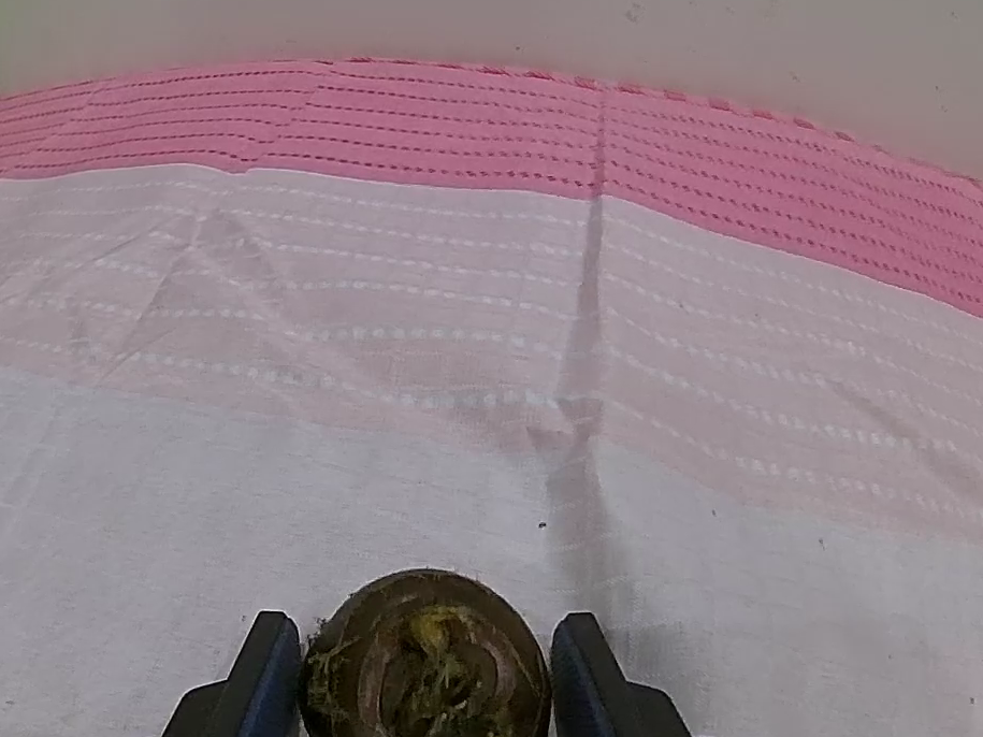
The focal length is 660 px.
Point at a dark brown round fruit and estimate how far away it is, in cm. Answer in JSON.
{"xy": [429, 702], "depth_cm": 9.7}
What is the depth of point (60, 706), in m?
0.115
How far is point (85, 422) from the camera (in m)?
0.164
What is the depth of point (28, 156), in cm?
29.1
